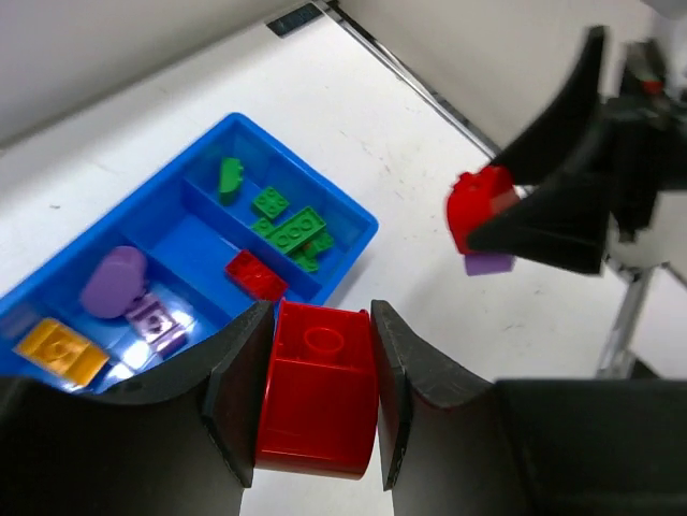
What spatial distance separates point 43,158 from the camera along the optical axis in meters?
0.444

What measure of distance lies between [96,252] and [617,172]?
38.4cm

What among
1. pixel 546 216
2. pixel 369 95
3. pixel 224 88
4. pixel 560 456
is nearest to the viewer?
pixel 560 456

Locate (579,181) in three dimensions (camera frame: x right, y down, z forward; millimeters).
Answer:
(125, -41, 214)

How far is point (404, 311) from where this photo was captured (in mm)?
518

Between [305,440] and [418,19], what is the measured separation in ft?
2.502

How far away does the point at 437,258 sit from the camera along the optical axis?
56.6 cm

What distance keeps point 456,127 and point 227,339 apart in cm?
67.1

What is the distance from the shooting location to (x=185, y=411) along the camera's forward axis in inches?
2.48

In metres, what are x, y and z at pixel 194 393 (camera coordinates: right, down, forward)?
(-0.023, 0.022, 0.069)

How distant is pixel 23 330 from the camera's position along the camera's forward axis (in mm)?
340

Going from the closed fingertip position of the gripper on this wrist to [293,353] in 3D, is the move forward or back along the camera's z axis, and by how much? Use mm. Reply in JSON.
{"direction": "back", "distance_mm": 25}

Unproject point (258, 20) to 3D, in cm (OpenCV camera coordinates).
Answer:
(-11.7, -36.3, 63.1)

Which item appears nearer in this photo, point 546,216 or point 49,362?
point 546,216

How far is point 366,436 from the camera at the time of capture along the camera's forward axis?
0.367 ft

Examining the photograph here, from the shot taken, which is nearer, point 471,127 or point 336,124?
point 336,124

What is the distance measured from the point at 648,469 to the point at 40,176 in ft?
1.752

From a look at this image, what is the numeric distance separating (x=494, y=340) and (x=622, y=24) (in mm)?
443

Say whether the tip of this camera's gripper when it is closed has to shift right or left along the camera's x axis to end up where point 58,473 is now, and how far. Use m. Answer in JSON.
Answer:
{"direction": "left", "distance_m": 0.022}

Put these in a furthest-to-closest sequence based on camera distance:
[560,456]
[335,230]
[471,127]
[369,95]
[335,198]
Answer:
[471,127]
[369,95]
[335,230]
[335,198]
[560,456]

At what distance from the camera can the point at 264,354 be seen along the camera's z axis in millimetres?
127

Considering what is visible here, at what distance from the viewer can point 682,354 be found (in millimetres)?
645

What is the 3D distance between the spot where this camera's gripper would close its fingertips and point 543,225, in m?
0.167

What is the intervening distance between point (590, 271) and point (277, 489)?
0.330 meters

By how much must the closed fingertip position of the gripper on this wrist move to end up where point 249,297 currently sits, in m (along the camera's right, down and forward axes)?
(-0.087, 0.021, 0.305)

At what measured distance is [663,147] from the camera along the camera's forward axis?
0.199 meters

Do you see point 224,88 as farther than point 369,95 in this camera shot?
No
